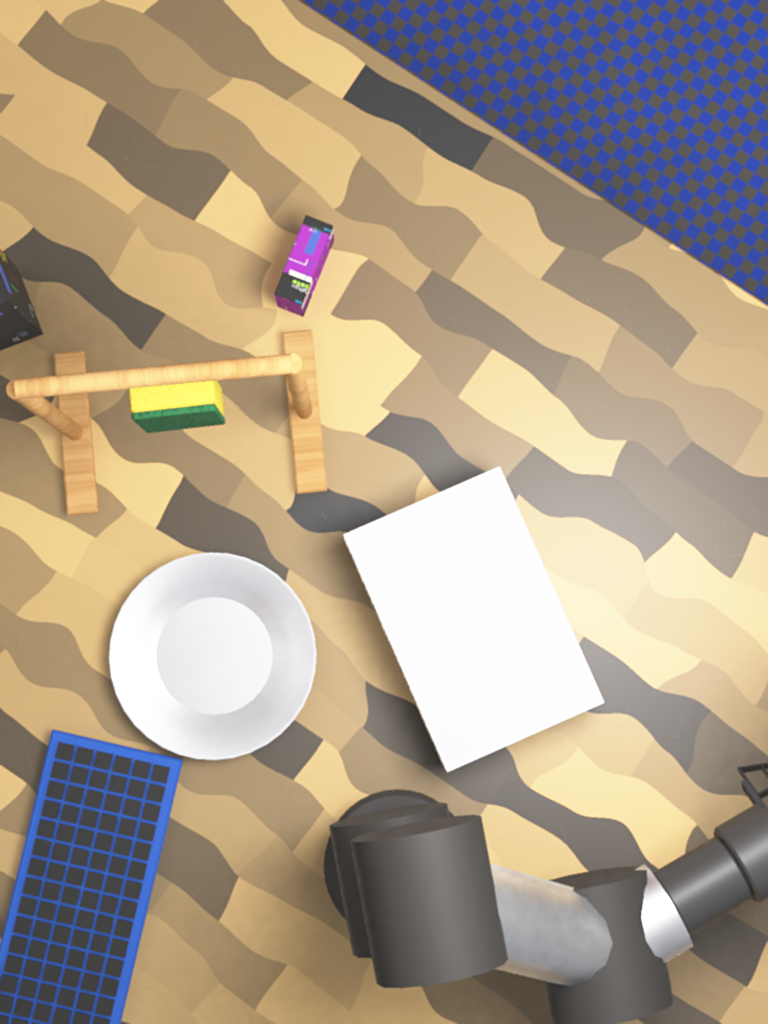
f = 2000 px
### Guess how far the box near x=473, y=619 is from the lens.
1.88 m

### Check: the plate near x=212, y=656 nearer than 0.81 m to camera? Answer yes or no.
no

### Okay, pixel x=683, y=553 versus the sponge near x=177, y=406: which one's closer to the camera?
the sponge near x=177, y=406

